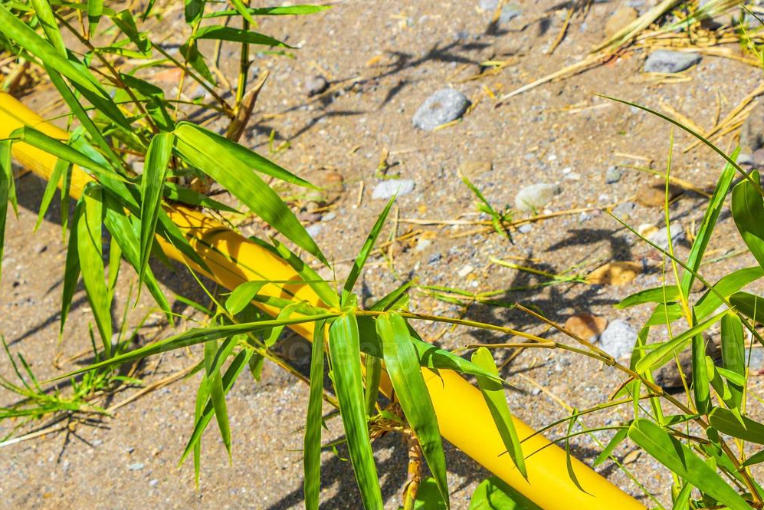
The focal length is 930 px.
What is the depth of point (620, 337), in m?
1.598
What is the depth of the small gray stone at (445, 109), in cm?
211.7
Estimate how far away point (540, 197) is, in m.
1.883
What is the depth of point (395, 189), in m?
1.999
